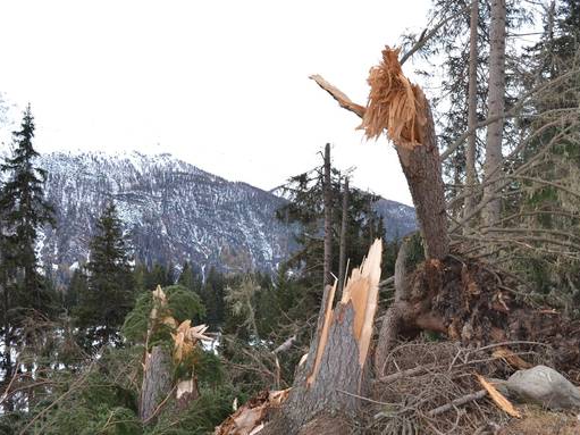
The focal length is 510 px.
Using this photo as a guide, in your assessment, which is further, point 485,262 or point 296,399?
point 485,262

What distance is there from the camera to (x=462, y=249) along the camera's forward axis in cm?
565

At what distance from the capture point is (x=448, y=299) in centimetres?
521

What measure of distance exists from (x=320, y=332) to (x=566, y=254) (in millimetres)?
3614

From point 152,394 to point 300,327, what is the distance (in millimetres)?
3475

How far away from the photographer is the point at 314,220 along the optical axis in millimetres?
14334

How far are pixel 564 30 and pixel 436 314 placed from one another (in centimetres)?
821

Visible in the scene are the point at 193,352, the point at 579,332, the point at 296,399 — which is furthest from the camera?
the point at 579,332

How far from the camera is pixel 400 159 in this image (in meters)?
3.98

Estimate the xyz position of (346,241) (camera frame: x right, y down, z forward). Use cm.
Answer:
(163, 68, 1452)

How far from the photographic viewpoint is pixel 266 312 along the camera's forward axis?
17.3 metres

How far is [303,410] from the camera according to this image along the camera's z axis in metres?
3.28

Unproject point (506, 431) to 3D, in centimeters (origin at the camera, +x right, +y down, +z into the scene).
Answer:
(148, 146, 343)

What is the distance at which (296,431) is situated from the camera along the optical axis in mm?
3182

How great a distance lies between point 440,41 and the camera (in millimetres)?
10071

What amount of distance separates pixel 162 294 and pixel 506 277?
3490 mm

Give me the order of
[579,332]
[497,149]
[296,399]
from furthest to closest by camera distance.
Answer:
1. [497,149]
2. [579,332]
3. [296,399]

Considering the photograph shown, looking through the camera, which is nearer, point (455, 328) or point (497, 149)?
point (455, 328)

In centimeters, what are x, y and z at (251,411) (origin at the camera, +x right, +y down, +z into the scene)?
(-25, 129, 340)

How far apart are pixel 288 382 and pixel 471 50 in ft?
26.1

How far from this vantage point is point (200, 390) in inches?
166

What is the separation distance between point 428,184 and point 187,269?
164ft

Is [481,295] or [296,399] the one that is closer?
[296,399]
